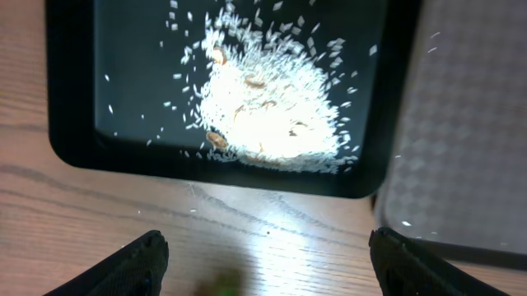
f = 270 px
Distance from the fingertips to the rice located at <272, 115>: 6.1 in.
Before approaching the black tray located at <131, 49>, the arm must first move 4.7 in left and 1.9 in up.
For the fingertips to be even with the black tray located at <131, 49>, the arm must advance 7.0 in.
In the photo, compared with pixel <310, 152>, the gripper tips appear lower.
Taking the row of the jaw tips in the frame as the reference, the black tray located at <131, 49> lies above it.
